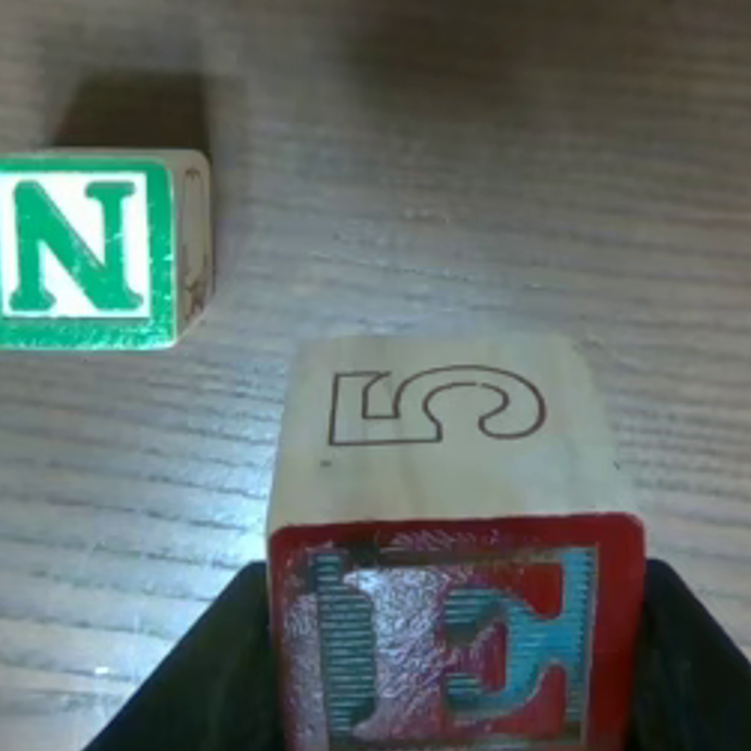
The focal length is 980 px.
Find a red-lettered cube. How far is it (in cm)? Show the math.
Position in the image: (459, 549)
Opposite edges: (270, 562), (644, 556)
Size in the image = √((644 − 270)² + (562 − 556)²) = 374 px
Actual size ≈ 3.0 cm
Distance = focal length × actual size ÷ size in the image = 980 × 3.0 ÷ 374 = 7.9 cm
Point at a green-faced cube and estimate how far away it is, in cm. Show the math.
Position in the image: (91, 216)
Opposite edges: (94, 154), (94, 348)
Size in the image = 348 − 154 = 194 px
Actual size ≈ 2.9 cm
Distance = focal length × actual size ÷ size in the image = 980 × 2.9 ÷ 194 = 14.6 cm
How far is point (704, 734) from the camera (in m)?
0.065
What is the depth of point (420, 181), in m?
0.176
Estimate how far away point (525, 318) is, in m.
0.181
